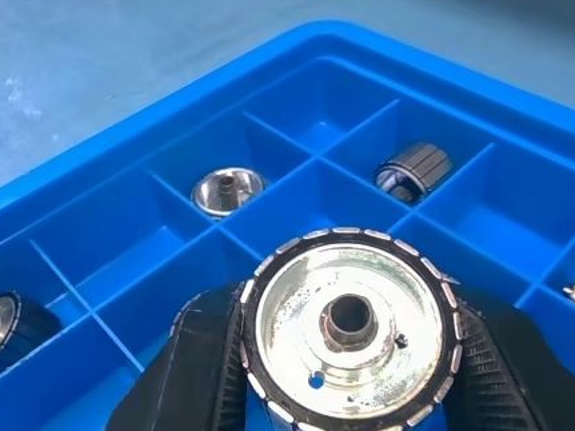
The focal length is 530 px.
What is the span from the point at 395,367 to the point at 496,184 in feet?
0.523

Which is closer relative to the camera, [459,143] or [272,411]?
[272,411]

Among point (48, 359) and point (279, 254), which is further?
point (48, 359)

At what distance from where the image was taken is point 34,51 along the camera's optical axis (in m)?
0.404

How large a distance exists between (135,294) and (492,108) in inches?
5.98

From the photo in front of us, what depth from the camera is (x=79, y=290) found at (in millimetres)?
215

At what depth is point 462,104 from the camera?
218 millimetres

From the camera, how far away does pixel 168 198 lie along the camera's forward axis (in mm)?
214

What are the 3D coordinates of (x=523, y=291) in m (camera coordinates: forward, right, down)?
(0.171, 0.076, 0.025)

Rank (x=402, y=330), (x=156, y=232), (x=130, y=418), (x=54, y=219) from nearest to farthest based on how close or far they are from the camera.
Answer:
1. (x=130, y=418)
2. (x=402, y=330)
3. (x=54, y=219)
4. (x=156, y=232)

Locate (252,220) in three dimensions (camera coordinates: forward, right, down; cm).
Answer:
(20.2, -1.3, 0.2)

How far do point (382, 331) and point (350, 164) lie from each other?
0.155 metres

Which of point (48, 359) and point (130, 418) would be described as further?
point (48, 359)

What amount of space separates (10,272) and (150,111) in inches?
3.27

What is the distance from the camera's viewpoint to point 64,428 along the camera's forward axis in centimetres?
17.9

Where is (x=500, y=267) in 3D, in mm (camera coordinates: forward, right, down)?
(175, 71, 17)

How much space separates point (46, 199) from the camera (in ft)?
0.634

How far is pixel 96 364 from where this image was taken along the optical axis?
0.182 meters

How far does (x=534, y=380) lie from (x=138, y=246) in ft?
0.623

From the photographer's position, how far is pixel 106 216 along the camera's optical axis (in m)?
0.212

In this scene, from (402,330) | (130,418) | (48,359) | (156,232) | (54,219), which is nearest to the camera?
(130,418)

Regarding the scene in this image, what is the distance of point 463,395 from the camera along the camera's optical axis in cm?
7.9

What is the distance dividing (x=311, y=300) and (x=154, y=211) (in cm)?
15.4
